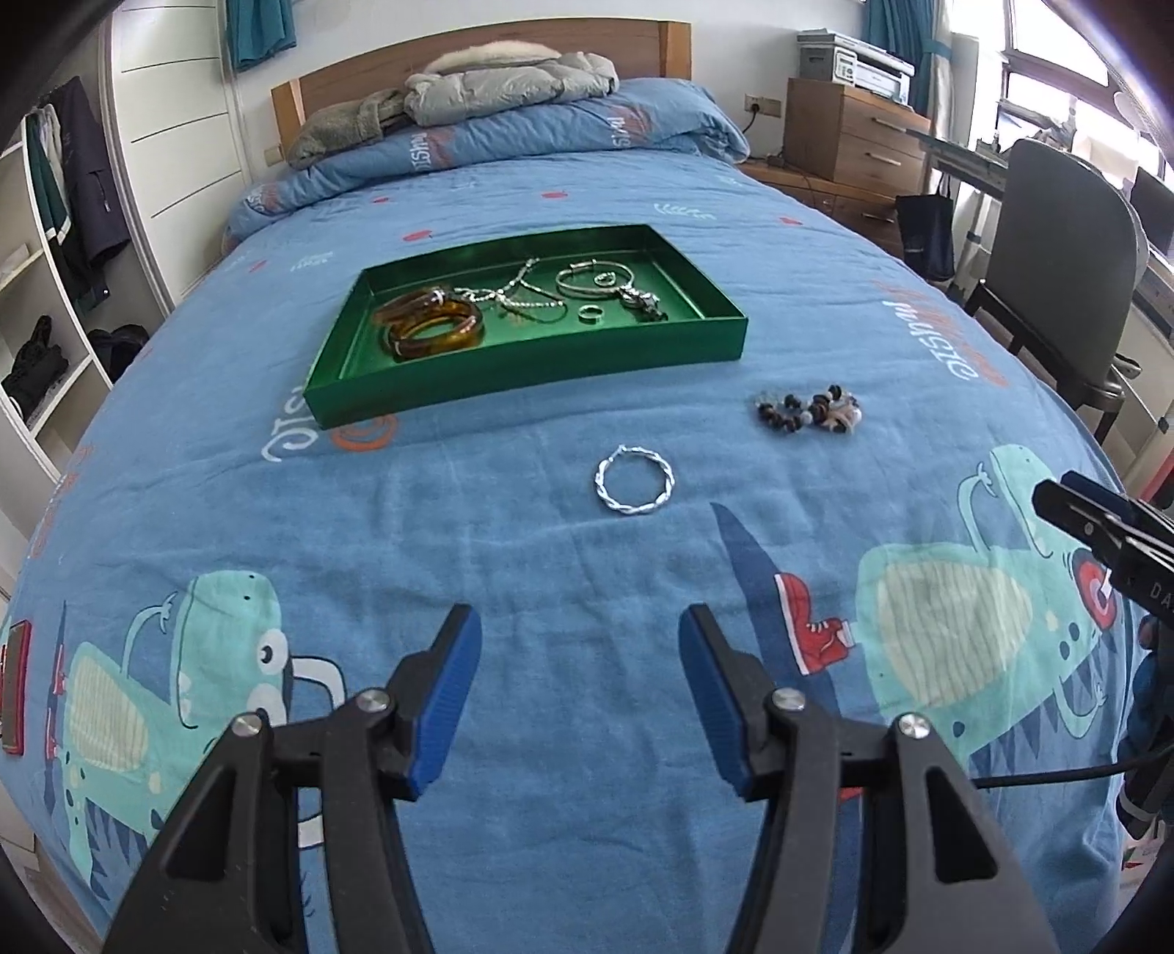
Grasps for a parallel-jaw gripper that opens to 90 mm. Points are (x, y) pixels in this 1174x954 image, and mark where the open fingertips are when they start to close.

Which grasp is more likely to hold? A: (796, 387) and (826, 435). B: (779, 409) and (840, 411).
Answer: A

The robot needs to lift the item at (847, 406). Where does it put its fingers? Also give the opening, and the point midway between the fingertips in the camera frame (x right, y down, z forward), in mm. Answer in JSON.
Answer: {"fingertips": [[797, 387], [825, 436]], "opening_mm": 47, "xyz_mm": [145, -53, 255]}

